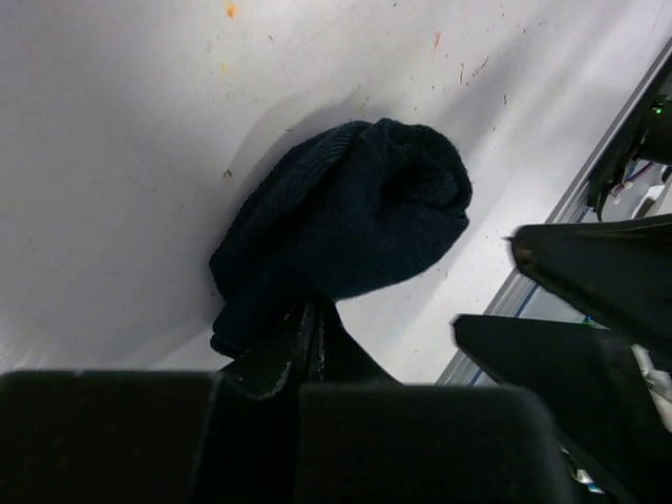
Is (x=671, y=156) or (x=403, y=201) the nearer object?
(x=403, y=201)

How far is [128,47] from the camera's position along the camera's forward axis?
0.09 metres

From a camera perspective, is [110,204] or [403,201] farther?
[403,201]

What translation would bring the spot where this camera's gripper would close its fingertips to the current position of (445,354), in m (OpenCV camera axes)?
(0.095, 0.063, 0.181)

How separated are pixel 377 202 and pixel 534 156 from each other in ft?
0.68

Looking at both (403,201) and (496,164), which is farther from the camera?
(496,164)

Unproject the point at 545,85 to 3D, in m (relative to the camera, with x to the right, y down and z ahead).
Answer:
(0.130, -0.104, 0.250)

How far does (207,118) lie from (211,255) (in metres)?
0.04

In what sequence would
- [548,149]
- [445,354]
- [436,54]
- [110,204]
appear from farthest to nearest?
[445,354], [548,149], [436,54], [110,204]

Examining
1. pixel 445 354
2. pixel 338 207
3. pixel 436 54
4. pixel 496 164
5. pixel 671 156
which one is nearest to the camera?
pixel 338 207

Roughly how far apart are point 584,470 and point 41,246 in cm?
19.0

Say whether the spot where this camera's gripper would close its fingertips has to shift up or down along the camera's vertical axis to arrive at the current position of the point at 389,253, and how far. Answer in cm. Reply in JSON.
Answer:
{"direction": "up", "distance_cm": 1.8}

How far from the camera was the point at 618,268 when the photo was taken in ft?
0.36

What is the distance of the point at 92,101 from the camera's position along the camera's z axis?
0.09m

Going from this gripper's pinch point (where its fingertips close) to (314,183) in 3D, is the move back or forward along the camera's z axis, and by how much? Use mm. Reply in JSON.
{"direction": "back", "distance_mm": 23}

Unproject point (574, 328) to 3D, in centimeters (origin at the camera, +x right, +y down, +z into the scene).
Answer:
(10.0, 3.0, 16.9)

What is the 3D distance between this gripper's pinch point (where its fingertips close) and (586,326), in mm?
114

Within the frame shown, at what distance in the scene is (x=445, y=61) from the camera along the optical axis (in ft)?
0.56

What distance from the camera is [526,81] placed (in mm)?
230

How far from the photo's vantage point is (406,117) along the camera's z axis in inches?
6.66

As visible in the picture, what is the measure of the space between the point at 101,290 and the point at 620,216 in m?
0.65

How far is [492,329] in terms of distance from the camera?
16.5 cm

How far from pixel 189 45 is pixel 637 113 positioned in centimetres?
47.7

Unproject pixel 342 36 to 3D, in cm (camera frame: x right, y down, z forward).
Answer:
(0.3, -6.9, 13.0)

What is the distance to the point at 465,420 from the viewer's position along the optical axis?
3.2 cm

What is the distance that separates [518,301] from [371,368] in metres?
0.36

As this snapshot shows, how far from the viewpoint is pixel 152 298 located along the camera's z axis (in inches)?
4.81
